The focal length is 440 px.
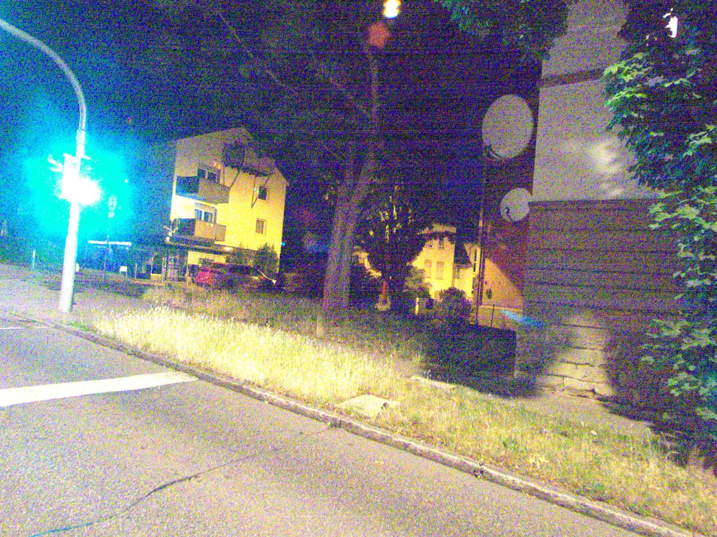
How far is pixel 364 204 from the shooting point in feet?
40.5

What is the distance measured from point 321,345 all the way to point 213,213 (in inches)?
1035

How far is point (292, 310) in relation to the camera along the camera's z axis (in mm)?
12652

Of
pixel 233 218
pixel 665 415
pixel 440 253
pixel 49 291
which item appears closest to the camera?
pixel 665 415

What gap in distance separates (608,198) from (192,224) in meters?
27.3

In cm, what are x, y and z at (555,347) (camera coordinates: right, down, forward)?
(312, 120, 692)

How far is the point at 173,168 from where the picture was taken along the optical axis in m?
29.7

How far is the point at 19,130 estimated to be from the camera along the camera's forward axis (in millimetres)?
24027

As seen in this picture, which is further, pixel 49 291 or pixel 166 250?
pixel 166 250

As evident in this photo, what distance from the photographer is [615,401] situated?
645 centimetres

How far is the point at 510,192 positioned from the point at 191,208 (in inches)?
1058

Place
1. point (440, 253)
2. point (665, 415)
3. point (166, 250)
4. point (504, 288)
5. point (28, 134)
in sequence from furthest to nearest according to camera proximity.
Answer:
point (440, 253) > point (166, 250) > point (28, 134) > point (504, 288) > point (665, 415)

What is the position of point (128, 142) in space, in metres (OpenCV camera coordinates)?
(-17.56, -9.27, 34.50)

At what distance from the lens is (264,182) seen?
3660cm

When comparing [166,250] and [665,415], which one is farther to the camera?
[166,250]

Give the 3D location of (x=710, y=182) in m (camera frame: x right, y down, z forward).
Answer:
(3.14, -0.73, 3.90)

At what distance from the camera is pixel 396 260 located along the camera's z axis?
21893 millimetres

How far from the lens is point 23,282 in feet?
46.2

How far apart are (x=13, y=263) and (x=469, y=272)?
116 ft

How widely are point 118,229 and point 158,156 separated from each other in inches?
249

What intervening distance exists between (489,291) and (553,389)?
596 inches

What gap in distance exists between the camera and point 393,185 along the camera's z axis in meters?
13.2

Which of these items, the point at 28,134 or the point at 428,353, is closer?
the point at 428,353
